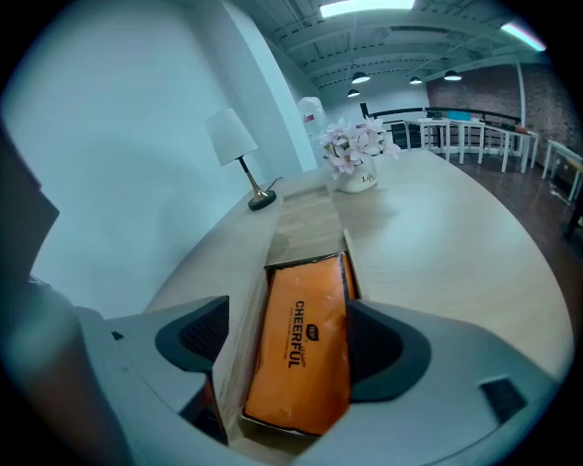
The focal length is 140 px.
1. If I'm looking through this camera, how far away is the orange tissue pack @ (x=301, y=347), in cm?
8.5 centimetres.
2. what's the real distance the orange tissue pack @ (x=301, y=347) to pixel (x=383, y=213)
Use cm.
roughly 30.3 centimetres
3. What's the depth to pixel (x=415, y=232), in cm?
Approximately 20.6 centimetres.
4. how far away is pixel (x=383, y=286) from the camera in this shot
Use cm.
Maybe 16.9 centimetres.
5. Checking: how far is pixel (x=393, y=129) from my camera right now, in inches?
95.1 inches, roughly.
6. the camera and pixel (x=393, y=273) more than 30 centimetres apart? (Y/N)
N
